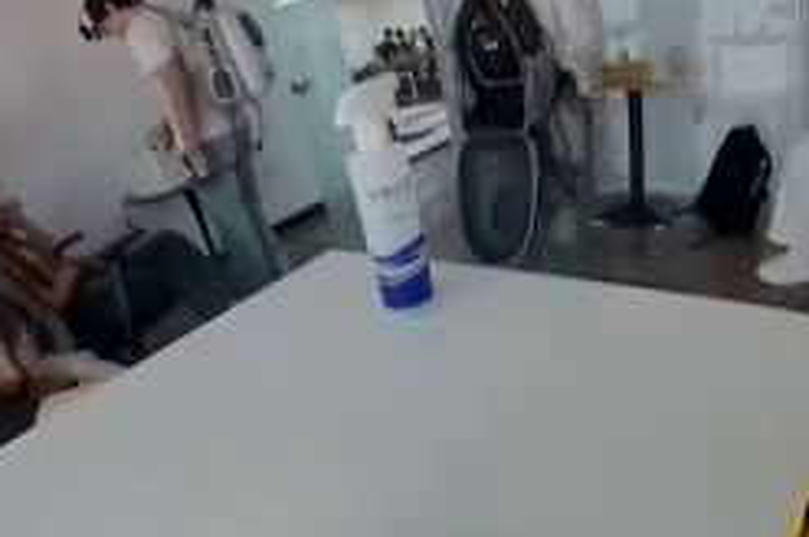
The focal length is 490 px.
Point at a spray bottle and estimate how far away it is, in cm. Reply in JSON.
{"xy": [381, 171], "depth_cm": 46.4}
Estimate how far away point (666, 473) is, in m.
0.275
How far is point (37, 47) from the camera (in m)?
2.313
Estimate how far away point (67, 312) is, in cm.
161.2
